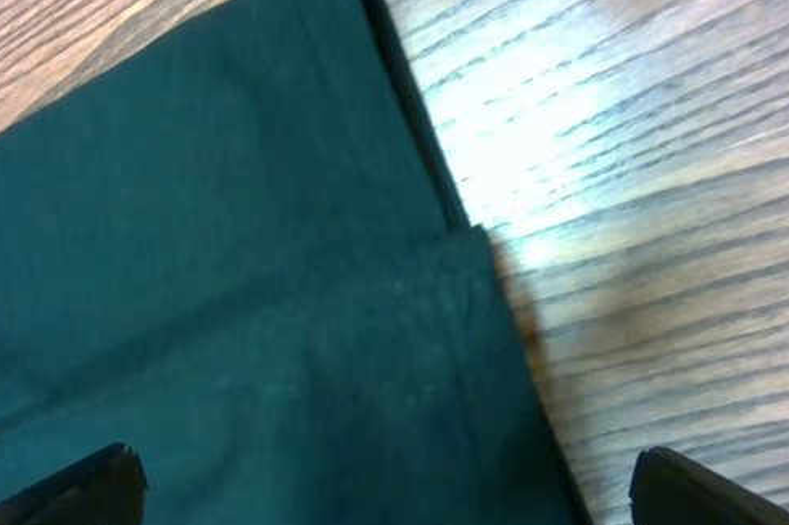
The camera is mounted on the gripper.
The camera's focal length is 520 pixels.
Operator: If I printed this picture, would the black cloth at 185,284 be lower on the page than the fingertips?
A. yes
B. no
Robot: B
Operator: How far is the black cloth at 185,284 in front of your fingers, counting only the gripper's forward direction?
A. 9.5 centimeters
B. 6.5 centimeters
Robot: A
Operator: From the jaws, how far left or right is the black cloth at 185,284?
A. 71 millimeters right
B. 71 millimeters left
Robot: B
